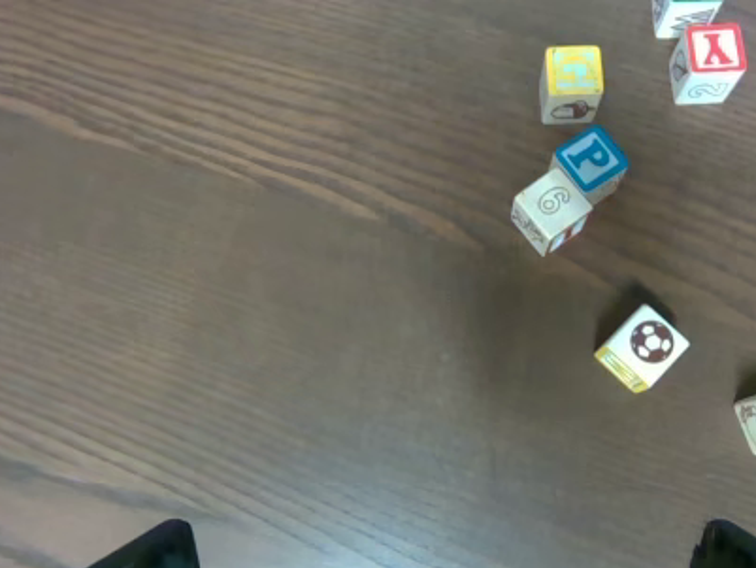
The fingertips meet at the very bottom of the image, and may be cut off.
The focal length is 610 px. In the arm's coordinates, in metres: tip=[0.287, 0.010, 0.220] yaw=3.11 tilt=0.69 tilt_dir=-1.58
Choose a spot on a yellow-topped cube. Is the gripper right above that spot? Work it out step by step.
Yellow-topped cube: at (572, 76)
Going straight down, the gripper lands at: (443, 506)
Offset right in the image ≈ 0.070 m
Offset up in the image ≈ 0.230 m
Image right, in the arm's axes = (cos(yaw), sin(yaw)) = (cos(3.11), sin(3.11)) = (-1.000, 0.032)
Image up, in the arm's axes = (-sin(yaw), cos(yaw)) = (-0.032, -1.000)
Move = offset right × image right + offset up × image up = 0.070 × (-1.000, 0.032) + 0.230 × (-0.032, -1.000) = (-0.077, -0.228) m
Target = tip + move = (0.287, 0.010) + (-0.077, -0.228) = (0.210, -0.218) m
Distance to move = √((-0.077)² + (-0.228)²) = 0.241 m
Lined up (within 0.02 m)? 0.241 ≥ 0.02, so no
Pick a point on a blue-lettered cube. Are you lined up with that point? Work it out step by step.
Blue-lettered cube: at (592, 161)
Going straight down, the gripper lands at: (443, 506)
Offset right in the image ≈ 0.078 m
Offset up in the image ≈ 0.179 m
Image right, in the arm's axes = (cos(yaw), sin(yaw)) = (cos(3.11), sin(3.11)) = (-1.000, 0.032)
Image up, in the arm's axes = (-sin(yaw), cos(yaw)) = (-0.032, -1.000)
Move = offset right × image right + offset up × image up = 0.078 × (-1.000, 0.032) + 0.179 × (-0.032, -1.000) = (-0.084, -0.177) m
Target = tip + move = (0.287, 0.010) + (-0.084, -0.177) = (0.203, -0.167) m
Distance to move = √((-0.084)² + (-0.177)²) = 0.196 m
Lined up (within 0.02 m)? 0.196 ≥ 0.02, so no
